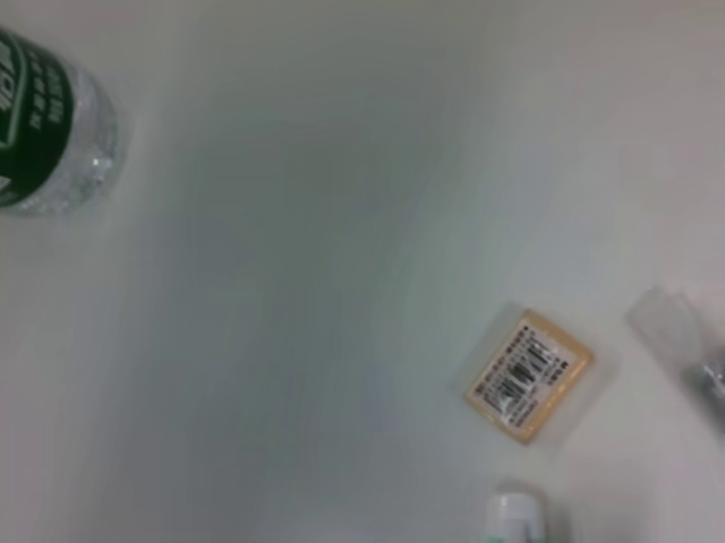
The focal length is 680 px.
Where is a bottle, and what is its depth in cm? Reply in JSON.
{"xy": [45, 126], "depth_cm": 21.9}
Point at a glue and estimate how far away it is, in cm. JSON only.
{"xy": [668, 318], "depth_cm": 19.0}
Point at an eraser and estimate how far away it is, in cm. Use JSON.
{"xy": [527, 375], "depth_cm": 18.9}
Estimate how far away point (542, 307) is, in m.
0.201
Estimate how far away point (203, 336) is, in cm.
23.6
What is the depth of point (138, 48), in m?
0.259
